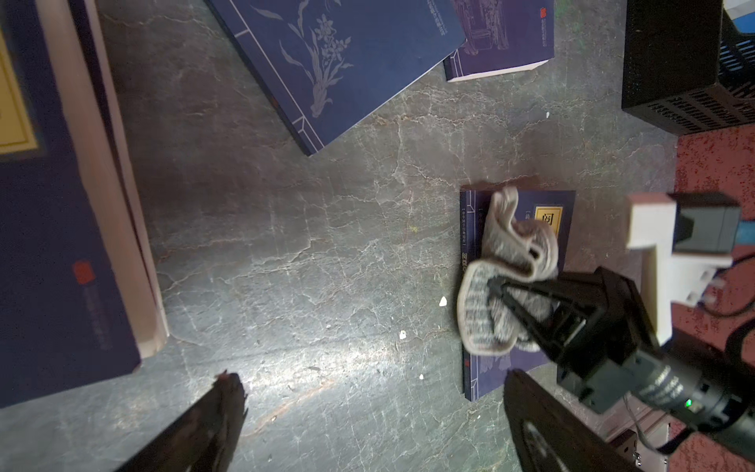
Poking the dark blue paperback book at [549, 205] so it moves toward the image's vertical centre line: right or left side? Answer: right
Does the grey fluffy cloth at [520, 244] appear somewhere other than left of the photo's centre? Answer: yes
